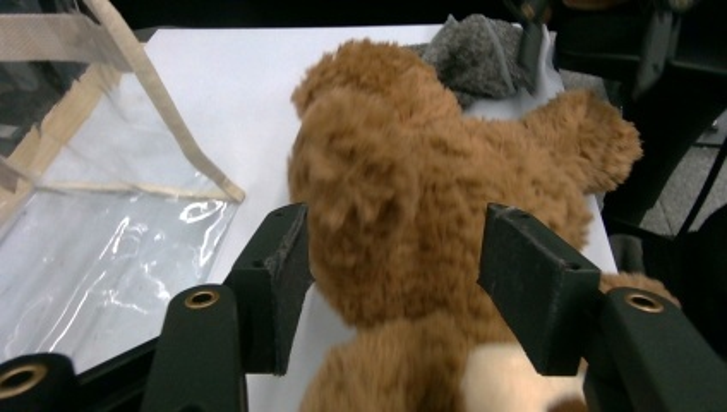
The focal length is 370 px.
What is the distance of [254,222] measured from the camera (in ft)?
1.000

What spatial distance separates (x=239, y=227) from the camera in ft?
0.997

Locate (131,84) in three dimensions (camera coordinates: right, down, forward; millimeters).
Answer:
(-269, -140, 430)

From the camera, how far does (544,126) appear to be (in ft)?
0.842

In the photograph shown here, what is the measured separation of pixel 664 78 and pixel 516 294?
1.247 ft

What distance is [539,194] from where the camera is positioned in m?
0.206

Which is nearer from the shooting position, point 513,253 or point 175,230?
point 513,253

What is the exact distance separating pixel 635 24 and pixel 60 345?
566mm

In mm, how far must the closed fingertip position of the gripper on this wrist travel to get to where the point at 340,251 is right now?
65

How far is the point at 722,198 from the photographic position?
0.954 meters

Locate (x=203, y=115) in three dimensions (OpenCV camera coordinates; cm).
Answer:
(-16.6, -9.3, 38.7)

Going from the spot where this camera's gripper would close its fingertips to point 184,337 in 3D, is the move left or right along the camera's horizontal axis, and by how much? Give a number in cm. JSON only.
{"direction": "left", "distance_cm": 3.8}

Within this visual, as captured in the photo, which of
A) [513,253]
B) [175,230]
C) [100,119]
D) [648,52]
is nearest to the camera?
[513,253]

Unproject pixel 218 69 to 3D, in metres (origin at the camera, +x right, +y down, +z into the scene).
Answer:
(-0.168, -0.159, 0.434)

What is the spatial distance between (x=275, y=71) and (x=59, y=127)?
23.7 cm

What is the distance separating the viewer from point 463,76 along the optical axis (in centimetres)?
35.0

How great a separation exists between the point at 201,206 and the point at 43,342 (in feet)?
0.465

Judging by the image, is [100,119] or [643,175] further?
[643,175]

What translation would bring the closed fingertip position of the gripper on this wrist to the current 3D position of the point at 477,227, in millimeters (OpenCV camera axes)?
(47, 4, 71)

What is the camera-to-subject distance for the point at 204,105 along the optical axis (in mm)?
397

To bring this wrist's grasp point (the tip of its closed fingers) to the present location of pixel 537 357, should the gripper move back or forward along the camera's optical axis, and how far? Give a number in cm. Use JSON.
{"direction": "back", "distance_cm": 3.7}

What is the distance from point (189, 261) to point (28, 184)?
0.199 m

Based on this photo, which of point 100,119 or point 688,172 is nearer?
point 100,119

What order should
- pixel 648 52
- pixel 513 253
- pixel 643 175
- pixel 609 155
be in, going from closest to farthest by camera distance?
pixel 513 253
pixel 648 52
pixel 609 155
pixel 643 175

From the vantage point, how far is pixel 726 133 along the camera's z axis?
1061 mm

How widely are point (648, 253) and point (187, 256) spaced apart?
430 millimetres

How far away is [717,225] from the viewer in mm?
336
